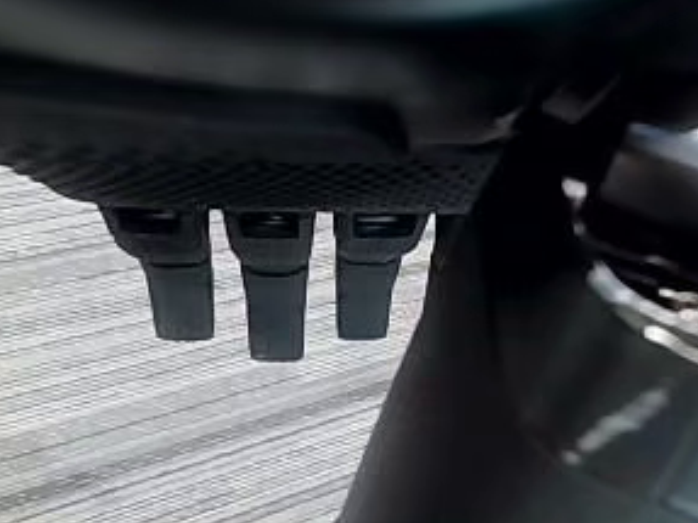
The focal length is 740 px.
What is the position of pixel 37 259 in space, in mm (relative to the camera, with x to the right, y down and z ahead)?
(-246, 0, 586)

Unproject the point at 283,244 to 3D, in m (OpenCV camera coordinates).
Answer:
(-0.013, -0.003, 0.146)

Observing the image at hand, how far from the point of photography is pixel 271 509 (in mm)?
572

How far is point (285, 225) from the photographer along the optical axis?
5.34 inches

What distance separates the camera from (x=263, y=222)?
0.433 ft

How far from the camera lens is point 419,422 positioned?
66 mm

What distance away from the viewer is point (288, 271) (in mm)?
166

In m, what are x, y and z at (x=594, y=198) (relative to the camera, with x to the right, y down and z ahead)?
(0.020, -0.005, 0.062)

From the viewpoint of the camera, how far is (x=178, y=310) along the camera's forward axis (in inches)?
6.63

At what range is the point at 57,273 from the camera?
0.586 metres

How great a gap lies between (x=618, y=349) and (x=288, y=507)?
1.839 feet

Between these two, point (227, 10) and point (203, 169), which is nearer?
point (227, 10)

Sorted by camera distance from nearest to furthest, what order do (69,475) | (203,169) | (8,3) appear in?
(8,3) → (203,169) → (69,475)

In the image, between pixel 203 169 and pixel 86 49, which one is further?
pixel 203 169

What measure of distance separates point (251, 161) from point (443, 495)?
0.037 metres

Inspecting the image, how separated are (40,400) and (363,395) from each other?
0.855 feet

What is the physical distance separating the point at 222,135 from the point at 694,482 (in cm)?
4.7

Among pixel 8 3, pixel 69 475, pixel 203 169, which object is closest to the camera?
pixel 8 3

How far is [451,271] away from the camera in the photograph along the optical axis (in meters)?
0.067

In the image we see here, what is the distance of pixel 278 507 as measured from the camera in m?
0.575

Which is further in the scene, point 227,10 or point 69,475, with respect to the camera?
point 69,475

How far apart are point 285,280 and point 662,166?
117 millimetres

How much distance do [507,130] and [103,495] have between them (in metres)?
0.549
